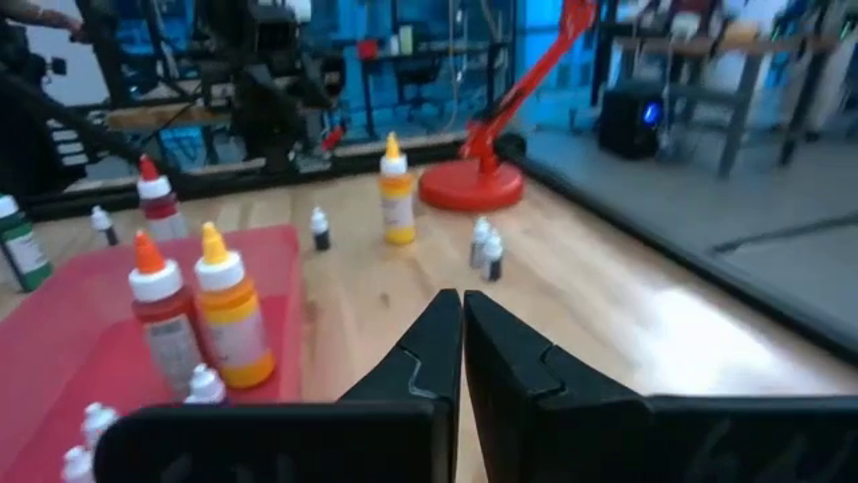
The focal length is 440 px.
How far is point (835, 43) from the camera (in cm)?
268.4
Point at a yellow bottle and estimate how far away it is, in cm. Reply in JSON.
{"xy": [397, 180], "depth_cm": 46.5}
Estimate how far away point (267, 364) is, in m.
0.311
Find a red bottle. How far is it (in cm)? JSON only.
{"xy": [158, 203], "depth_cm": 44.8}
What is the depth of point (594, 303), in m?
0.378
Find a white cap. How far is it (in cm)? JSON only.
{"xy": [156, 286], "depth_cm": 26.1}
